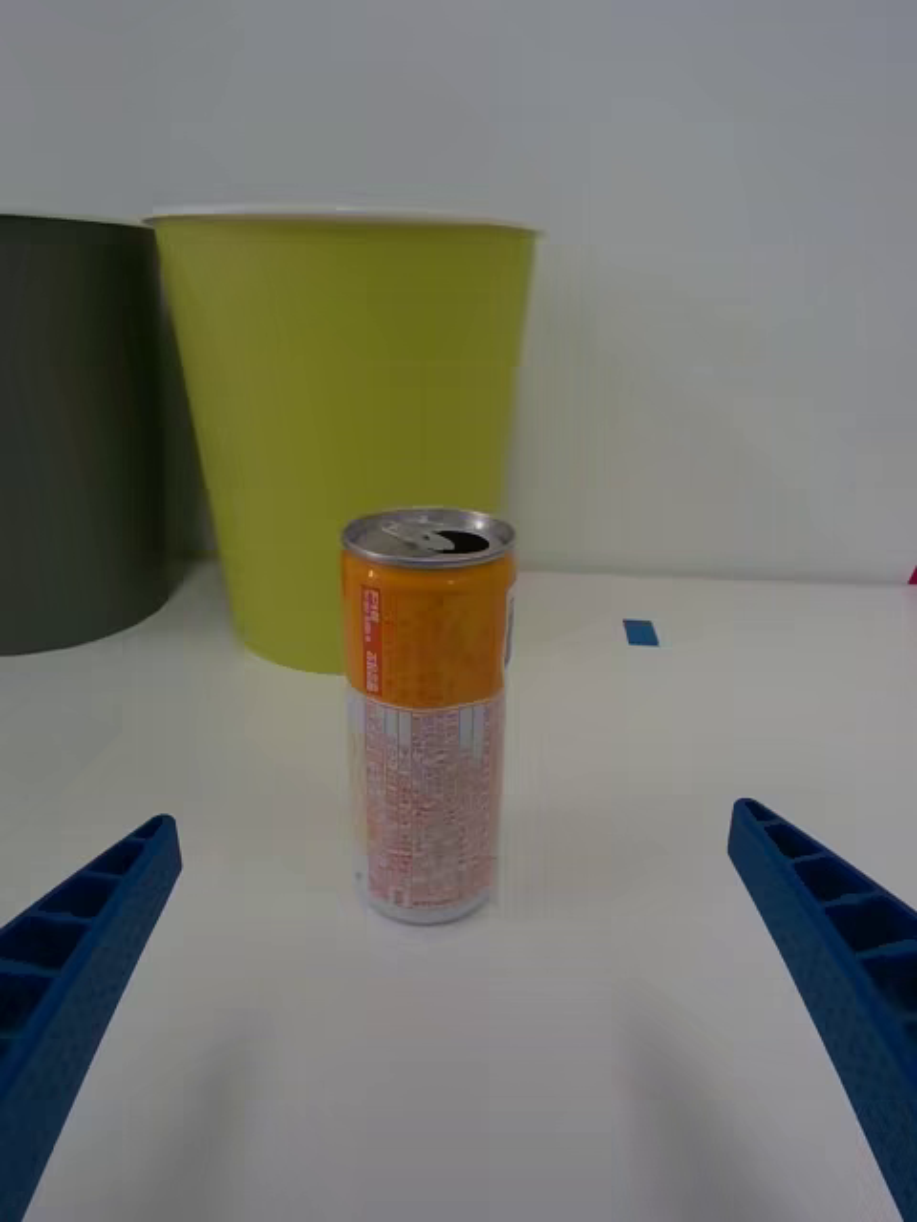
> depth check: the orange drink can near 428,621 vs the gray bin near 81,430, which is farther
The gray bin
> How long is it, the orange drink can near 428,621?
5.4 in
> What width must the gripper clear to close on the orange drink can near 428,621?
1.9 in
